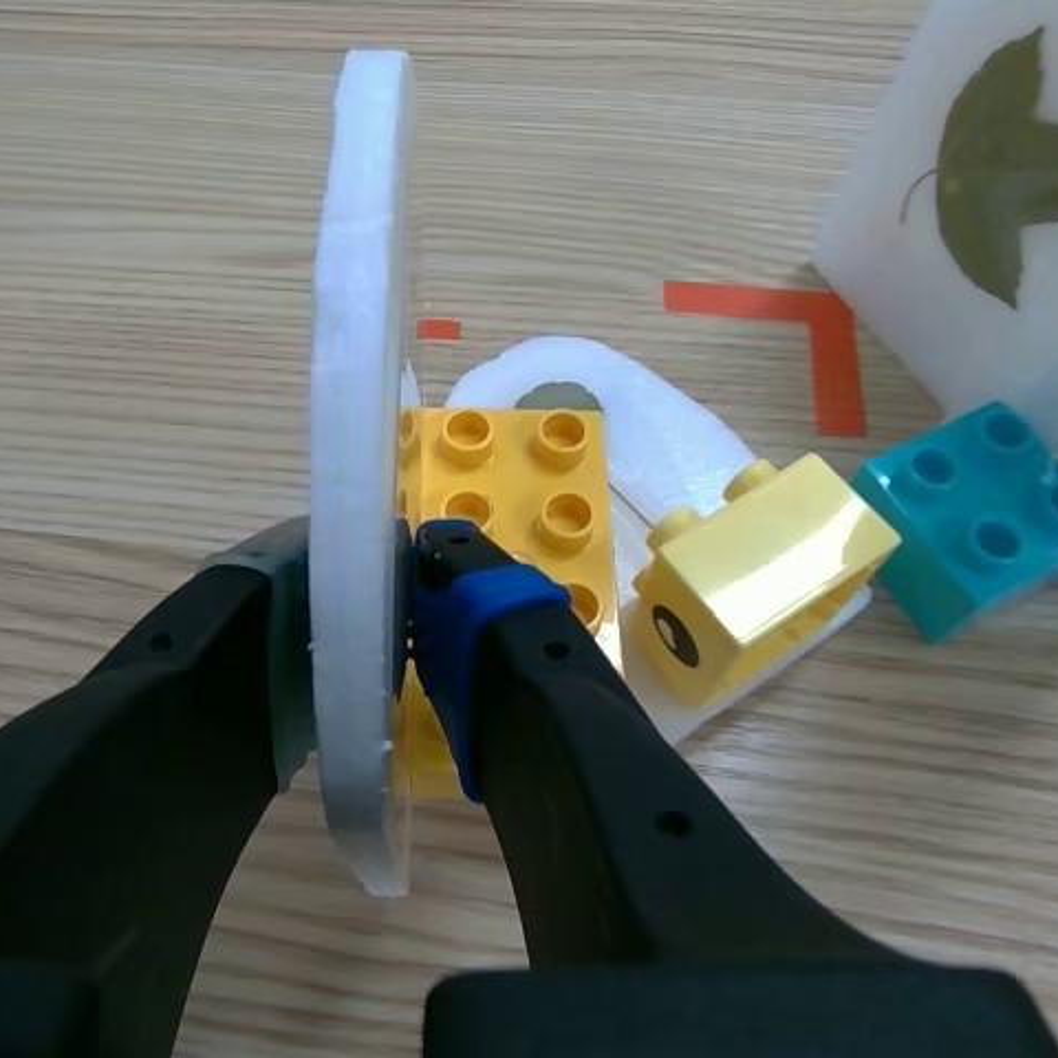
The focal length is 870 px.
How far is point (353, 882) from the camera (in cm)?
14.4
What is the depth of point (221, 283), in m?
0.21
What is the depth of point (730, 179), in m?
0.22
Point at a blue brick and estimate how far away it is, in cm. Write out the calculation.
Location: (988, 516)
Endpoints: (930, 433), (1022, 591)
Apparent span = √((1022 − 930)² + (591 − 433)²) = 183 px
Physical span ≈ 3.2 cm
Distance = focal length × physical span ÷ apparent span = 870 × 3.2 ÷ 183 = 15.2 cm
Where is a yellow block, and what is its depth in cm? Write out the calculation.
Location: (743, 583)
Endpoints: (640, 643), (858, 496)
Apparent span = √((858 − 640)² + (643 − 496)²) = 263 px
Physical span ≈ 4.4 cm
Distance = focal length × physical span ÷ apparent span = 870 × 4.4 ÷ 263 = 14.6 cm
